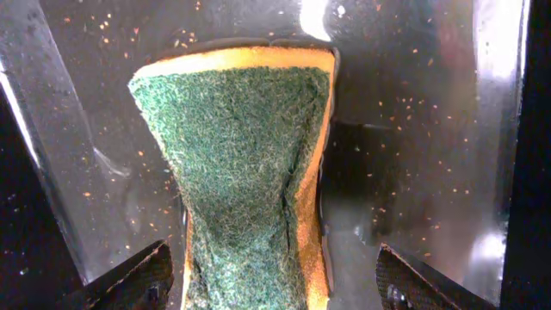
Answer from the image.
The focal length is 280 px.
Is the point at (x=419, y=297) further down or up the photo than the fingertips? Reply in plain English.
In the photo, the point at (x=419, y=297) appears further down.
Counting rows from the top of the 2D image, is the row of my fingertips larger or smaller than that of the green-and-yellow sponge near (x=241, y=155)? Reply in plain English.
The row number is larger for the fingertips.
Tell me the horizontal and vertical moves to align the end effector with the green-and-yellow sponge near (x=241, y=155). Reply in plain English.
The horizontal and vertical correction to target the green-and-yellow sponge near (x=241, y=155) is 0.8 centimeters left and 4.1 centimeters up.
